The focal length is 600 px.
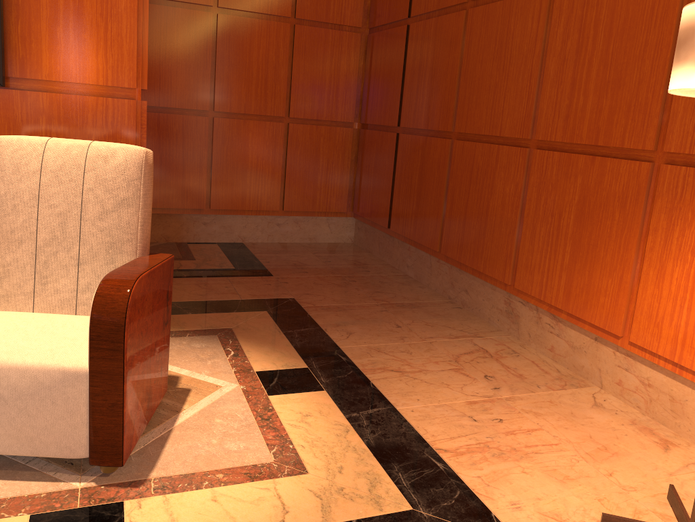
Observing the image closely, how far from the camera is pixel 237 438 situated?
2093 millimetres

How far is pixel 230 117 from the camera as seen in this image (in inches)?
194

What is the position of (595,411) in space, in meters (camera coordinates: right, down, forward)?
(1.04, 0.73, 2.53)

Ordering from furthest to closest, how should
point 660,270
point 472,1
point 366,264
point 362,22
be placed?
point 362,22 > point 366,264 > point 472,1 > point 660,270

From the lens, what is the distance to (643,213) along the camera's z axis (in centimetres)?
250

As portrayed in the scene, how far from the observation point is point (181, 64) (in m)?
4.69

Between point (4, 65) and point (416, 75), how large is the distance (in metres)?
2.75

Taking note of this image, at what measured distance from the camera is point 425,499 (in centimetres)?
184

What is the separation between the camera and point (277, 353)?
9.40 ft

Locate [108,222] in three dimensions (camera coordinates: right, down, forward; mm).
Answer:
(-829, -50, 2091)

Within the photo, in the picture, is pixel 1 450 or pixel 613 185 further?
pixel 613 185

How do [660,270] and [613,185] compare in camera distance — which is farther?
[613,185]

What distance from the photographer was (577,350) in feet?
9.54

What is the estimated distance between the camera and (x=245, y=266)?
440cm

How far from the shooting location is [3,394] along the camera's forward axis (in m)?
1.73

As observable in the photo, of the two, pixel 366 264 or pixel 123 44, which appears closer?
pixel 123 44

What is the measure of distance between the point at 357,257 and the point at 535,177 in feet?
6.95

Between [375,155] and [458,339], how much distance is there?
7.12ft

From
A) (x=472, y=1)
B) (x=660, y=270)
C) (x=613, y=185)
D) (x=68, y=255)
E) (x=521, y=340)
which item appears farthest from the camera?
(x=472, y=1)

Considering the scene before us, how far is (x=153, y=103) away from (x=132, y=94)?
2.18 metres

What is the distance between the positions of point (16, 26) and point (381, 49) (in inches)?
121

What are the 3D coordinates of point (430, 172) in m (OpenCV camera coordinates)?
(0.57, -0.44, 4.15)

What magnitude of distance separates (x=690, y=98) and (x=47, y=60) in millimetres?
2547
